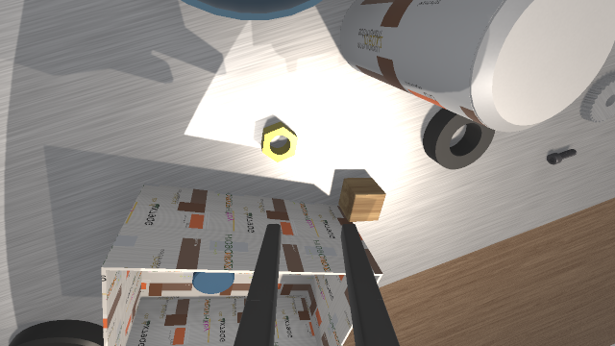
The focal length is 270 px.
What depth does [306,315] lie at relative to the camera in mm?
305

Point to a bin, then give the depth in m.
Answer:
(223, 246), 0.180 m

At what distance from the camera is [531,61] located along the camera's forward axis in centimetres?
8.5

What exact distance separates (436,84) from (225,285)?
20.3cm

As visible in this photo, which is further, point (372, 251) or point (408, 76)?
point (372, 251)

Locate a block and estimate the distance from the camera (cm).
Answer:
(361,199), 23.6 cm

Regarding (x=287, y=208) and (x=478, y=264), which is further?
(x=478, y=264)

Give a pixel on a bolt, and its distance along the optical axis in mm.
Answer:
(558,157), 299 mm

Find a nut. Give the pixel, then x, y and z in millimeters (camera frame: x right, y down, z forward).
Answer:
[282, 150], at (-20, -18, 221)

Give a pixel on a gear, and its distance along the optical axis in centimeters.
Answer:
[600, 101], 27.4 centimeters

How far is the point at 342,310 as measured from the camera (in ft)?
0.799

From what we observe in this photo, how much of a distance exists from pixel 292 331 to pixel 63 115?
0.882 ft

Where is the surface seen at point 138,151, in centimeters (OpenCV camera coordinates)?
(-12.4, -1.6, 20.1)

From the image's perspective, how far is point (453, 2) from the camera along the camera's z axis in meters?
0.097

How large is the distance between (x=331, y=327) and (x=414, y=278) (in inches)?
67.54

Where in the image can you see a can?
(482, 53)

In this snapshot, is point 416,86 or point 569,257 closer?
point 416,86

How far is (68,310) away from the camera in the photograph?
0.256m

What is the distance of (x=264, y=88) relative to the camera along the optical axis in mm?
201

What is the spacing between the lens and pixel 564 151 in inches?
12.08

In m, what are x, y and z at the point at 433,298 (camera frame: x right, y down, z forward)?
(0.890, 0.884, 1.928)

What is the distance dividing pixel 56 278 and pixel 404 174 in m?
0.328

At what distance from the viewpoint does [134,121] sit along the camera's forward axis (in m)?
0.191
